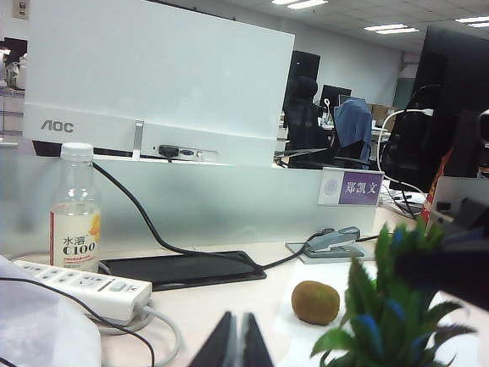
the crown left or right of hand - right
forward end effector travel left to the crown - 9.2cm
